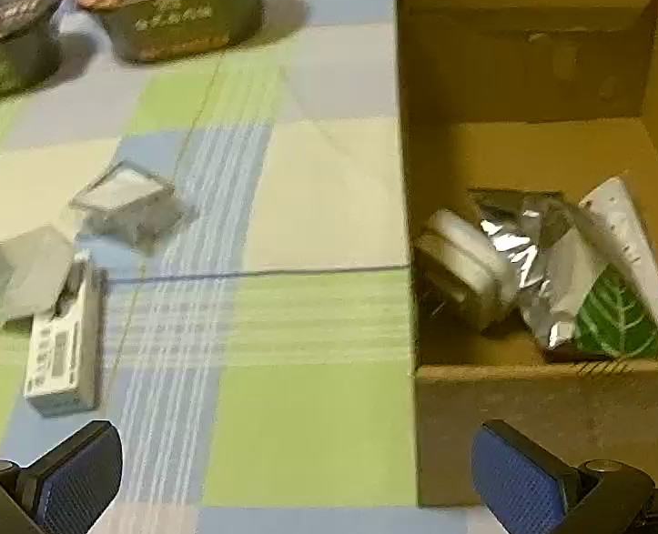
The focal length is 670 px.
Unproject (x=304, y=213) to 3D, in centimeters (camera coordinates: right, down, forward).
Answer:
(-1.8, -4.0, 51.1)

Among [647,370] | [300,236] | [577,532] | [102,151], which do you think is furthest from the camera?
[102,151]

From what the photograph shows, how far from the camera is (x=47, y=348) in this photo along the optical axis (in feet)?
1.372

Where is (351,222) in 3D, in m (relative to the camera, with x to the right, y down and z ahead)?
(0.017, -0.033, 0.499)

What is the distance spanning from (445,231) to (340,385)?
0.366 feet

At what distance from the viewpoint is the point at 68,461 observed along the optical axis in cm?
10.0

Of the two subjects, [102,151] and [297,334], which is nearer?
[297,334]

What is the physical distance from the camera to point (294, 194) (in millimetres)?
527

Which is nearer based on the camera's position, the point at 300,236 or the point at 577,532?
the point at 577,532

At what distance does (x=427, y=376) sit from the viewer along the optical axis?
25.4 cm

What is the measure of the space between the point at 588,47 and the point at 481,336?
0.252 m

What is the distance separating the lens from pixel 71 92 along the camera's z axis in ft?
2.217

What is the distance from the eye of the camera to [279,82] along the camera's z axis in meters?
0.633

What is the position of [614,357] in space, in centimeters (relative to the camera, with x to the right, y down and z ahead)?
(15.1, 4.8, 33.5)

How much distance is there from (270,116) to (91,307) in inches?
9.64

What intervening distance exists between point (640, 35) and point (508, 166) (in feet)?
0.502

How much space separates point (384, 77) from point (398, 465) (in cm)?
38.0

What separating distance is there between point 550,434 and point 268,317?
0.221 metres

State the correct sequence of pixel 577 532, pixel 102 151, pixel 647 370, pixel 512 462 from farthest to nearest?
pixel 102 151, pixel 647 370, pixel 512 462, pixel 577 532

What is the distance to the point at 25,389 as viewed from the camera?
1.307 ft

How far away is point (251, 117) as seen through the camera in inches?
23.64

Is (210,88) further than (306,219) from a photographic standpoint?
Yes

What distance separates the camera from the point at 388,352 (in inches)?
16.57
